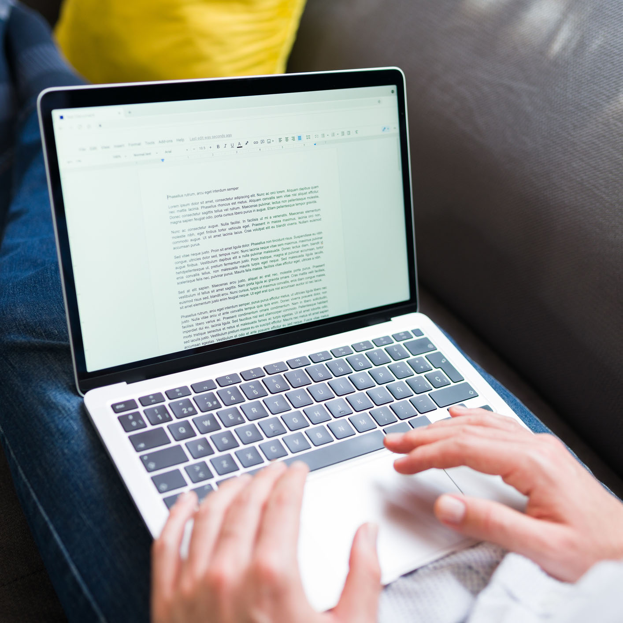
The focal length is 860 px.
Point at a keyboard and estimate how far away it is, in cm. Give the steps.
Pixel: (288, 413)
Edge pixels: (132, 447), (457, 372)
Apparent span = sqrt((457 - 132)^2 + (447 - 372)^2) = 334 px
True span ≈ 25.7 cm
Depth = focal length * true span / apparent span = 860 * 25.7 / 334 = 66.2 cm
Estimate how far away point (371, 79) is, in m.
0.726
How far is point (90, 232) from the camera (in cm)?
64.0
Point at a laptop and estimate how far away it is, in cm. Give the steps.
Pixel: (258, 299)
Edge pixels: (142, 87), (404, 572)
Apparent span = sqrt((404 - 142)^2 + (572 - 87)^2) = 551 px
True span ≈ 43.3 cm
Depth = focal length * true span / apparent span = 860 * 43.3 / 551 = 67.6 cm
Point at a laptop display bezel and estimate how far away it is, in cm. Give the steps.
Pixel: (215, 93)
Edge pixels: (63, 283), (406, 124)
Apparent span = sqrt((406 - 63)^2 + (283 - 124)^2) = 378 px
True span ≈ 29.7 cm
Depth = focal length * true span / apparent span = 860 * 29.7 / 378 = 67.6 cm
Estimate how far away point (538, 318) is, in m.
0.866
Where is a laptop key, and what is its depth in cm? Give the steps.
Pixel: (341, 451)
Edge pixels: (284, 462), (382, 439)
Apparent span = sqrt((382 - 284)^2 + (462 - 439)^2) = 101 px
True span ≈ 7.5 cm
Depth = focal length * true span / apparent span = 860 * 7.5 / 101 = 63.9 cm
